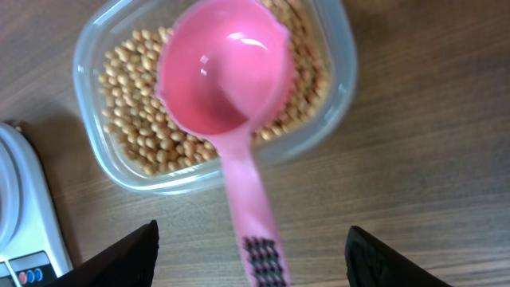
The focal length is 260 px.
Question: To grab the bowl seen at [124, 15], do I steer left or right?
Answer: left

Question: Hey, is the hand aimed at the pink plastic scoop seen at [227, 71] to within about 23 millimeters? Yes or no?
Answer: no

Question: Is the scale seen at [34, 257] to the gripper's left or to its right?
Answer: left

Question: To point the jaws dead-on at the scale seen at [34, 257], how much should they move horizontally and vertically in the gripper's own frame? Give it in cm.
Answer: 23.2 centimeters left / 15.3 centimeters down

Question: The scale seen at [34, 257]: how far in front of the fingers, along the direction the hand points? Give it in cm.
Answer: roughly 12.3 centimeters

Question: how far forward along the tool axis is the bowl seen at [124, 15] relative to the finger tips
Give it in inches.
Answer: roughly 4.0 inches

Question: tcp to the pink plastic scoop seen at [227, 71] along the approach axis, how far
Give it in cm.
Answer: roughly 9.4 centimeters

